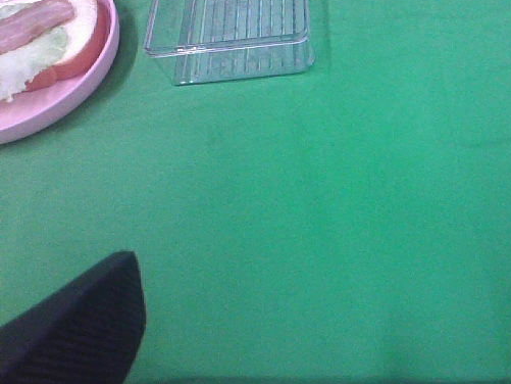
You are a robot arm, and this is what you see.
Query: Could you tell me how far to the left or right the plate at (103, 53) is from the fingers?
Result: Maybe 18.0 centimeters left.
